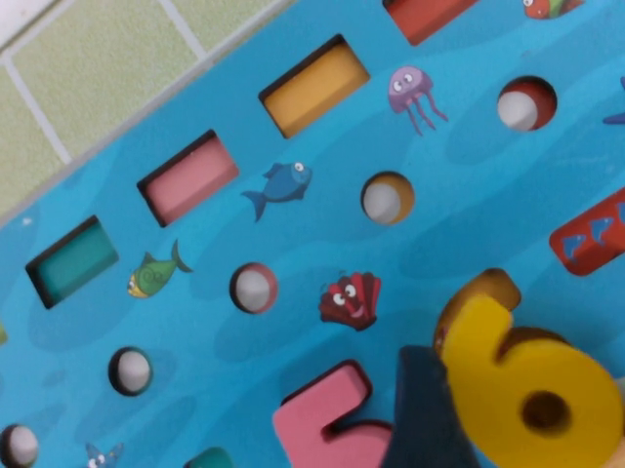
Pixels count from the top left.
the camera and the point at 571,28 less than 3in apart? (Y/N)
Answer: N.
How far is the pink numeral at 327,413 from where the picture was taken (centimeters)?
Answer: Roughly 13.9cm.
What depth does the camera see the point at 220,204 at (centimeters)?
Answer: Roughly 15.7cm.
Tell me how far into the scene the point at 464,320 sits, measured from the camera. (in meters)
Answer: Roughly 0.126m.
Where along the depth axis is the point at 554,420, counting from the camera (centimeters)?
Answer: Roughly 12.5cm.
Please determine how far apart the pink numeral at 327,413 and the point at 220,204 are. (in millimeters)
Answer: Roughly 60mm.
